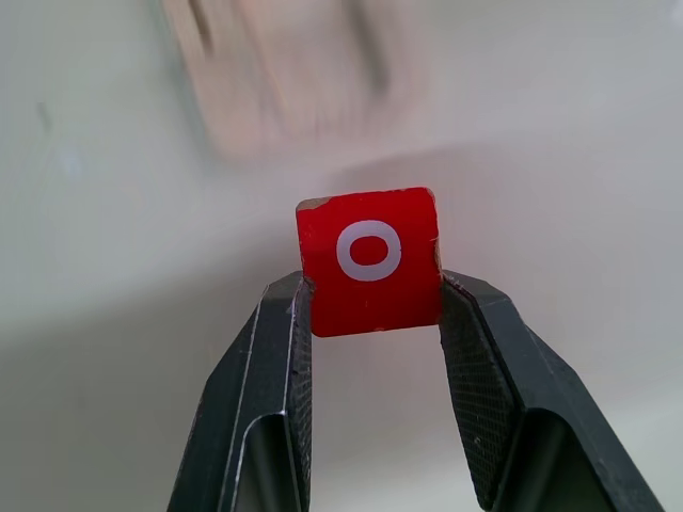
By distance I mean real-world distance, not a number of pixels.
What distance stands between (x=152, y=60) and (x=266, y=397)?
0.334ft

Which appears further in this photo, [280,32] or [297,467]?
[280,32]

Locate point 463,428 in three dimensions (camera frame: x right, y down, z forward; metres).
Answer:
(0.025, 0.033, 0.081)

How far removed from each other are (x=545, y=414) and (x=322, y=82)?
3.80 inches

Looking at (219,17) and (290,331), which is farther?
(219,17)

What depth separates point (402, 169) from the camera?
119 millimetres

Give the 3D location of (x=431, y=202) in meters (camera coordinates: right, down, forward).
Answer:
(0.022, -0.012, 0.096)

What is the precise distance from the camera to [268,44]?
114 mm

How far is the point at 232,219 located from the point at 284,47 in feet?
0.16

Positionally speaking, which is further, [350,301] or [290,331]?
[350,301]

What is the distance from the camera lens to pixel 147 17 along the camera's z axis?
0.381 feet

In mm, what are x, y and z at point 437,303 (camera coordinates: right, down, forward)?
(23, 11, 96)

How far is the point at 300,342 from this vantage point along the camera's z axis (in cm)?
7.3

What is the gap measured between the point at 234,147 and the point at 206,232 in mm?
25

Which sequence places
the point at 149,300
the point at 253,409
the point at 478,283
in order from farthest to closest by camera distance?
the point at 149,300 > the point at 478,283 > the point at 253,409

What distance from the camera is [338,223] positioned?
97 mm

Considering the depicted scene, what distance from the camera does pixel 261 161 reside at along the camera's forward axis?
11.7 centimetres

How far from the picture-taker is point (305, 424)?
2.80 inches

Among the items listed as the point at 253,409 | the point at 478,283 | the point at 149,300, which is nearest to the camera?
the point at 253,409

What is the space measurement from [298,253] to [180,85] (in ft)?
0.19

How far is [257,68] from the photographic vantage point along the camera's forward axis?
114 millimetres

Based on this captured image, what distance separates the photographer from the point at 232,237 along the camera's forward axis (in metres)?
0.12
